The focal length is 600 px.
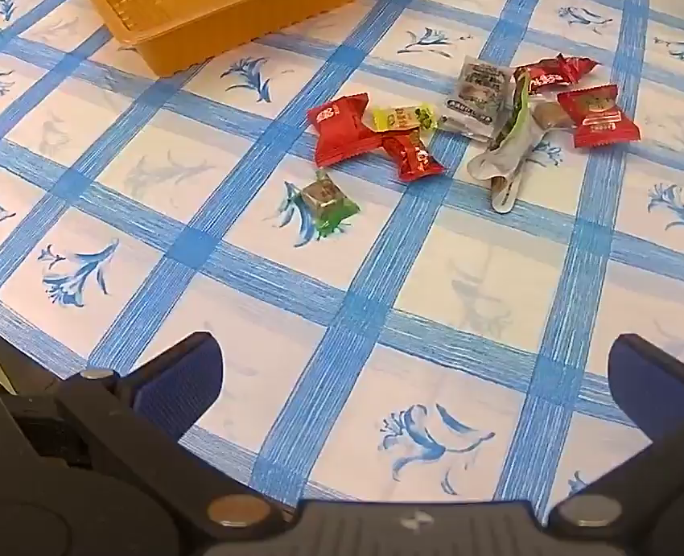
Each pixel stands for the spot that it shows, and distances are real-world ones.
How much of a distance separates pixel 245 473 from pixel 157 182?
21.9 centimetres

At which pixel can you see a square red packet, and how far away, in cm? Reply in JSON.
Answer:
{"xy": [596, 117], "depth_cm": 40.7}

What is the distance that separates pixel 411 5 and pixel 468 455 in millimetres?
430

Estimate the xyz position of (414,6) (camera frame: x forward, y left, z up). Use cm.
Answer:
(53.8, -6.6, 26.2)

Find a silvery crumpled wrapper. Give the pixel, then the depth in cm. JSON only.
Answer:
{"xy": [504, 159], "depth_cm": 39.7}

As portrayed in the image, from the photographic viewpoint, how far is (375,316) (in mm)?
350

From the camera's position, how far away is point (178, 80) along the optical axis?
1.573 feet

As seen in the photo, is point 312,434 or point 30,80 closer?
point 312,434

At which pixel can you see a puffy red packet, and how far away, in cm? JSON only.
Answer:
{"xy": [342, 127], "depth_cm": 40.9}

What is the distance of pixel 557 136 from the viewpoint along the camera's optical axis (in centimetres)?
43.3

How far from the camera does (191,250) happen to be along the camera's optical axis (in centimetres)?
38.0

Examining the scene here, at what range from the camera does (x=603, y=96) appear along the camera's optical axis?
0.417m

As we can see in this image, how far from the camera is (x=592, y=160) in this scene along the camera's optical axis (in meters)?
0.417

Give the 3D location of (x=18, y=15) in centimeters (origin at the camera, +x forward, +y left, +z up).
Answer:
(55.1, 37.0, 27.2)

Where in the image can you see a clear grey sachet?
(477, 94)

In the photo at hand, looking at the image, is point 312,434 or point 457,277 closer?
point 312,434

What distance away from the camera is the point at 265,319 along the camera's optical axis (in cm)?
35.1

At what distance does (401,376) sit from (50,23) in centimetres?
50.7

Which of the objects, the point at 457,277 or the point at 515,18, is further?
the point at 515,18

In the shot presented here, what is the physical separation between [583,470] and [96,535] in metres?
0.288

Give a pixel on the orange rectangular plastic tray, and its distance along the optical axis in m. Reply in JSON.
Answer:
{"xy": [157, 37], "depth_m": 0.413}

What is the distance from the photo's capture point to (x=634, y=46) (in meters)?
0.500

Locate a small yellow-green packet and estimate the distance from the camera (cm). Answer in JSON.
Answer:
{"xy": [401, 119], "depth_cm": 42.9}
